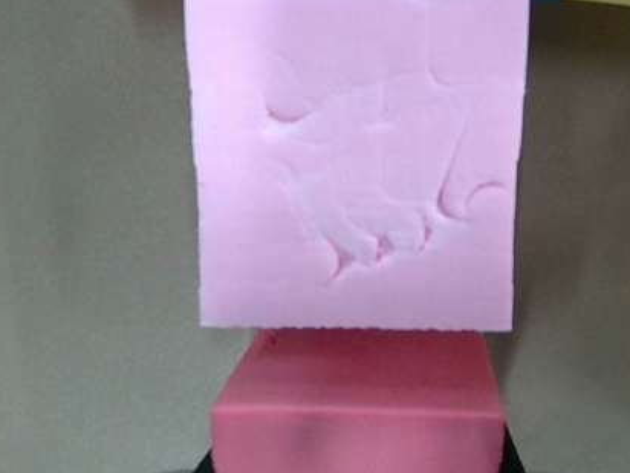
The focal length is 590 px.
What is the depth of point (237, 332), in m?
0.17
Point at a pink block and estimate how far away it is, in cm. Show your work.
Location: (358, 104)
Edges: (195, 152), (517, 157)
Apparent size = √((517 - 195)² + (157 - 152)²) = 322 px
True size ≈ 5.7 cm
Distance = focal length · true size / apparent size = 590 · 5.7 / 322 = 10.4 cm
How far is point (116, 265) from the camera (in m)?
0.17
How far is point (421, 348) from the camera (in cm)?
14.1
